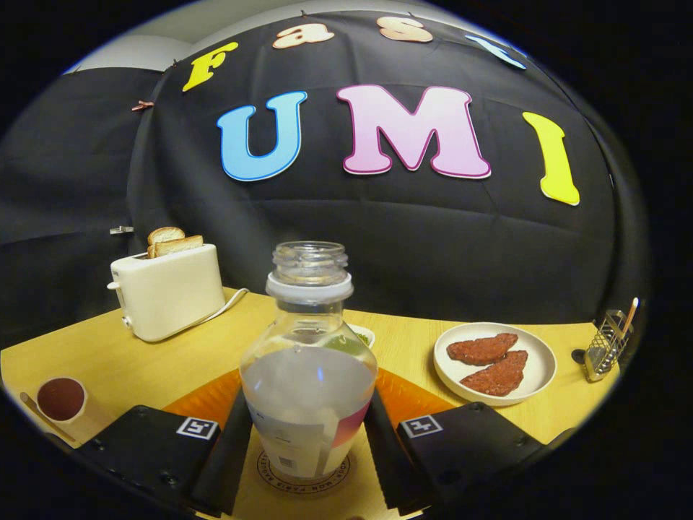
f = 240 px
From this vantage point, how far off is the small white dish @ 365,332 in cm? Number only. Answer: 37.3
Which is nearer to the camera, would you say: the spot at pixel 336,380 or the cream toaster @ 168,289? Answer: spot at pixel 336,380
Is the spot at pixel 448,359 nearer the camera than the orange mat @ 413,397, or is it the reverse? Answer: orange mat @ 413,397
which is nearer, the spot at pixel 221,299 or the spot at pixel 461,343 Answer: spot at pixel 461,343
The spot at pixel 489,313 is how far from the camera in cm? Number only. Answer: 49.4
Does the spot at pixel 214,318 sit beyond the 20 cm mark from the camera? Answer: Yes.
how far away is the spot at pixel 206,203 from the camera in this shot
[cm] Number only. Answer: 63.6
